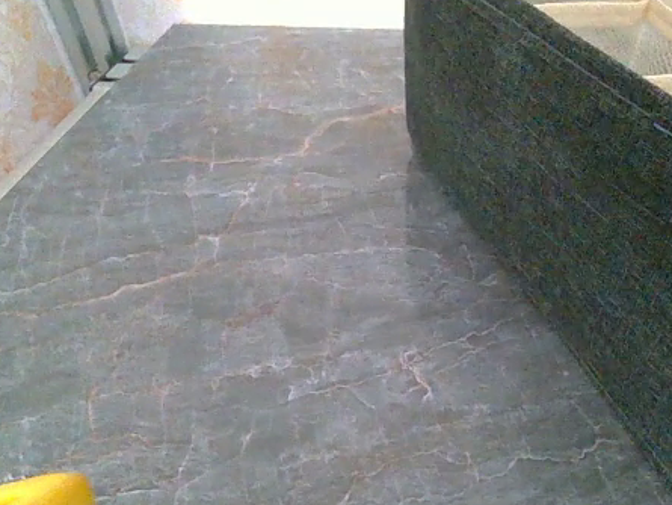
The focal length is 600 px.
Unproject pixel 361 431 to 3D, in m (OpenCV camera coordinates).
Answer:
(0.009, 0.060, 0.197)

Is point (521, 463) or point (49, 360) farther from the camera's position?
point (49, 360)

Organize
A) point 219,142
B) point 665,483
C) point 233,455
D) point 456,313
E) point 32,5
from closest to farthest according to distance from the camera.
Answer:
point 665,483 → point 233,455 → point 456,313 → point 219,142 → point 32,5

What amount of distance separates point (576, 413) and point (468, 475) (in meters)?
0.044

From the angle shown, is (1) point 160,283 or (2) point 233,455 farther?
(1) point 160,283

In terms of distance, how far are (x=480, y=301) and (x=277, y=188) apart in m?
0.123

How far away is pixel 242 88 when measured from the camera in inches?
15.19

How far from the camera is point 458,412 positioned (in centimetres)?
19.8

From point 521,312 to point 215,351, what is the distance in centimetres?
12.0

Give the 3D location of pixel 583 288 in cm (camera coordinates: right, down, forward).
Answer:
(7.8, 1.1, 18.3)

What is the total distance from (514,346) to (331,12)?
1.042 feet

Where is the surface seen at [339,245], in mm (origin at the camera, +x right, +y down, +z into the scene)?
(2, -3, 267)

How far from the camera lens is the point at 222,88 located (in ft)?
1.273

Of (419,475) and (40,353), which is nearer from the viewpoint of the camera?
(419,475)

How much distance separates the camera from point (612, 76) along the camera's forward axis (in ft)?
0.468

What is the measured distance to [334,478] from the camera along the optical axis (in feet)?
0.609

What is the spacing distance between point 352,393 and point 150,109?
0.248 meters

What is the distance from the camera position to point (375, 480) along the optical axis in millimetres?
184

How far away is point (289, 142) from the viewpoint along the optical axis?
33.3 centimetres

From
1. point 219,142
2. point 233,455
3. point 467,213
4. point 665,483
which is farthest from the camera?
point 219,142

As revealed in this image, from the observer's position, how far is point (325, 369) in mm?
217

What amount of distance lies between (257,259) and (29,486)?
0.594ft

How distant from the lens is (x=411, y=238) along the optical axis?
0.265 m
